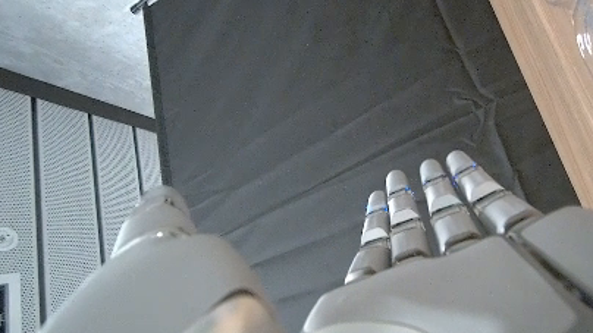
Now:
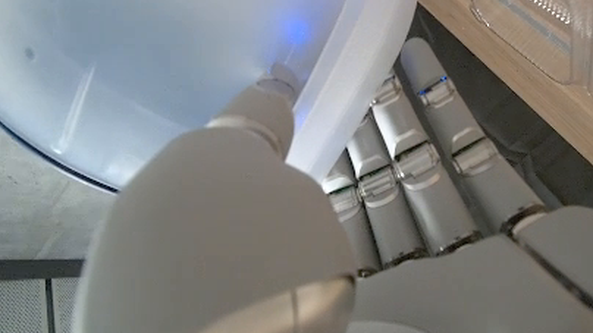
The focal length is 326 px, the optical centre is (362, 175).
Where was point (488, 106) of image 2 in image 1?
[474, 40]
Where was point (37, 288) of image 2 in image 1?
out of view
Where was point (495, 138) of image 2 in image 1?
[469, 75]
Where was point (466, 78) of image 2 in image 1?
[463, 3]
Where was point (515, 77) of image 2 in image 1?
[511, 13]
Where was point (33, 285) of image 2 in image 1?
out of view
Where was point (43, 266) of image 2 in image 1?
out of view
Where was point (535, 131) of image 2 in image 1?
[509, 80]
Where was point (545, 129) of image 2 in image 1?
[518, 81]
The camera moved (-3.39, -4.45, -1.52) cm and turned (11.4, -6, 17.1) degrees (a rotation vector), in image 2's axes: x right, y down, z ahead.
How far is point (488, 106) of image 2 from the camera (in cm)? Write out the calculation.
In image 1: (474, 40)
Lens distortion: small, but non-square pixels can throw off triangulation
Depth by eye ≈ 63.0 cm
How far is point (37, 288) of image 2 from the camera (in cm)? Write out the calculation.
In image 1: out of view, so can't triangulate
Depth by eye ≈ 118.5 cm
